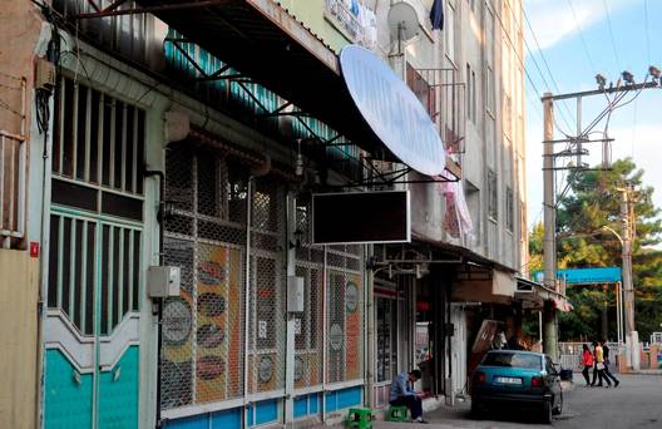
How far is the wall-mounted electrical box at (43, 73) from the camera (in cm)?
699.6
